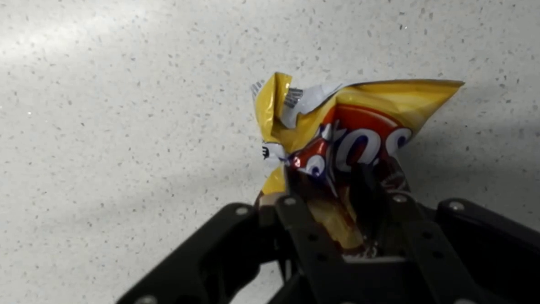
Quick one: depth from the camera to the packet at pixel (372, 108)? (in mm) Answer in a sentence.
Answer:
From the lens, the packet at pixel (372, 108) is about 149 millimetres away.
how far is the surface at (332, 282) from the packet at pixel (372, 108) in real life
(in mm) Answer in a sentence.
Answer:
The straight-line distance between the packet at pixel (372, 108) and the surface at (332, 282) is 93 millimetres.
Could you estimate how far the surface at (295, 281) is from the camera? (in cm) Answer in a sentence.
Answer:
The distance between the lens and the surface at (295, 281) is 9 centimetres.
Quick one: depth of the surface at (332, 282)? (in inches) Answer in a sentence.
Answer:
Relative to the camera, the surface at (332, 282) sits at a depth of 3 inches.
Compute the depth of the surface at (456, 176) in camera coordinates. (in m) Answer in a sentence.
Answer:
Measured from the camera, the surface at (456, 176) is 0.20 metres away.
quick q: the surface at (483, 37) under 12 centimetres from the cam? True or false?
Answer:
False.
